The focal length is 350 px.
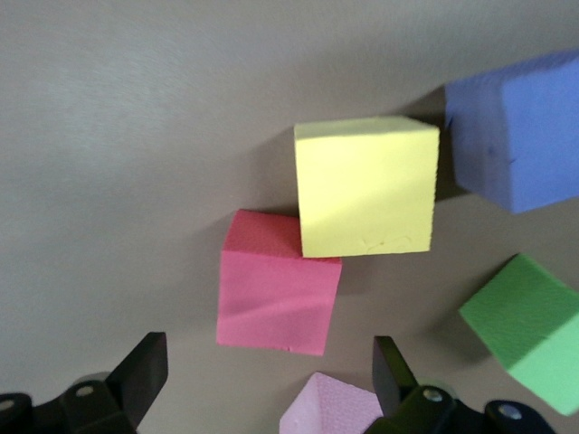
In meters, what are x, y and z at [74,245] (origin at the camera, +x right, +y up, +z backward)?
(-0.145, -0.016, -0.231)

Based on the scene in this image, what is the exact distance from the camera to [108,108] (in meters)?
0.199

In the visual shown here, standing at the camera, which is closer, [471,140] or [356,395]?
[471,140]

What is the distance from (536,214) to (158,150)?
24.4 centimetres

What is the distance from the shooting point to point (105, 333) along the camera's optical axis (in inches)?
10.18

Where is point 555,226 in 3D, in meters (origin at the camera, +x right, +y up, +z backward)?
(0.176, -0.004, -0.232)

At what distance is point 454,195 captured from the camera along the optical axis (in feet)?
0.730

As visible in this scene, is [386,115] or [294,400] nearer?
[386,115]

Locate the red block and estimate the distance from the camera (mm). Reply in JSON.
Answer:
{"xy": [276, 289], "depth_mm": 178}

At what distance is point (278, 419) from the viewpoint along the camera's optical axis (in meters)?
0.296

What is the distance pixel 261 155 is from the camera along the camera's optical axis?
0.211 meters

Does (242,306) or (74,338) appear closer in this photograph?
(242,306)

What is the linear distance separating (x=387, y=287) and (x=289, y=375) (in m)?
0.106

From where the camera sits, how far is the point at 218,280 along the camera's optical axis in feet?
0.796

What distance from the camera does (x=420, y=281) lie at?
0.246 metres

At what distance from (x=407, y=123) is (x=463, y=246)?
0.352 feet

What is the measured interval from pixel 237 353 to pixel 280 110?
0.181 m

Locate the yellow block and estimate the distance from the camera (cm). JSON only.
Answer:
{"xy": [366, 185], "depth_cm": 15.9}

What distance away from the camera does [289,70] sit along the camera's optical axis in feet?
0.634
